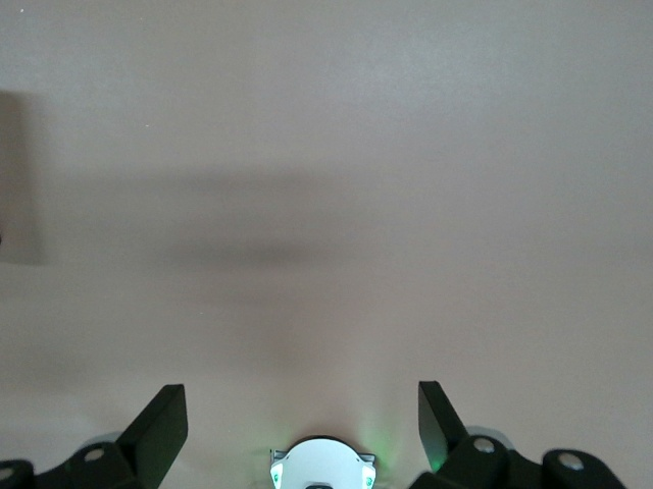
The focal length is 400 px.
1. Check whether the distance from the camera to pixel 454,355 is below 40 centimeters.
no
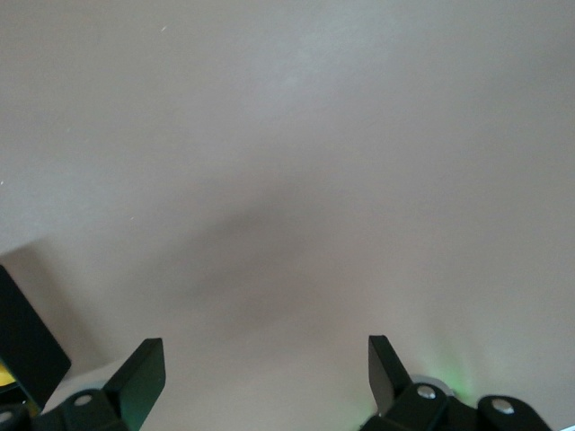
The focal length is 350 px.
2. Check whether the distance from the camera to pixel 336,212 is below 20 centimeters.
no
